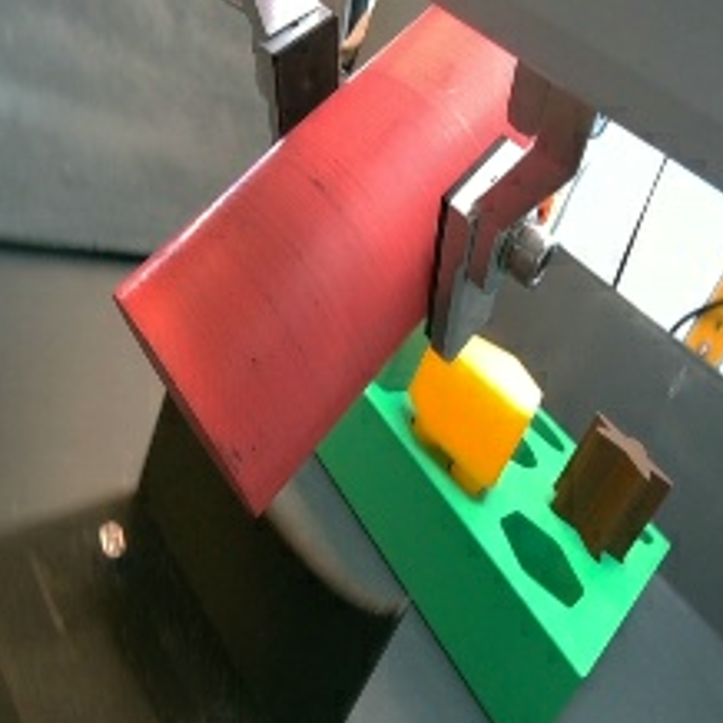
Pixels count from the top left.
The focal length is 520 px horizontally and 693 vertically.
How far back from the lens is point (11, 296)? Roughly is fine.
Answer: It's about 11 inches away.
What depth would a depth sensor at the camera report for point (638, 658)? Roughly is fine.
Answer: Roughly 15 inches.
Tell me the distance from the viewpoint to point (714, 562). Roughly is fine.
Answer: Looks like 19 inches.
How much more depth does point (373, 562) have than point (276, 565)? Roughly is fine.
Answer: Looks like 4 inches.
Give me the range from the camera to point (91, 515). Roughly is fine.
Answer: Point (91, 515) sits about 8 inches away.
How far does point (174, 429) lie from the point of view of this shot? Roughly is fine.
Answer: Close to 9 inches.
